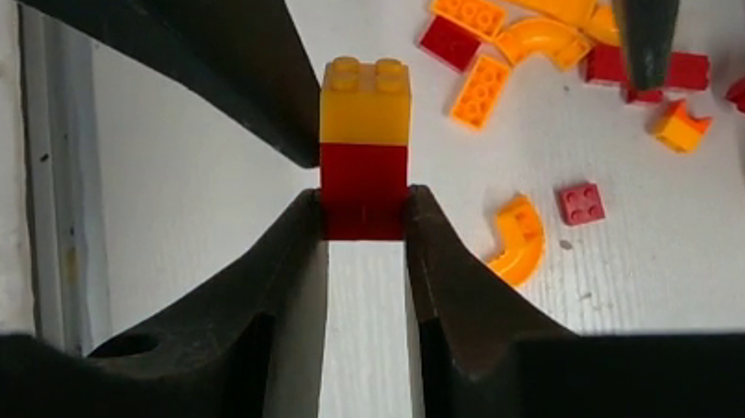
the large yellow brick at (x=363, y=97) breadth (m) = 0.015
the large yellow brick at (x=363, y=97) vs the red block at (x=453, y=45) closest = large yellow brick
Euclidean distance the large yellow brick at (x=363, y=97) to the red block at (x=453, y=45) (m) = 0.199
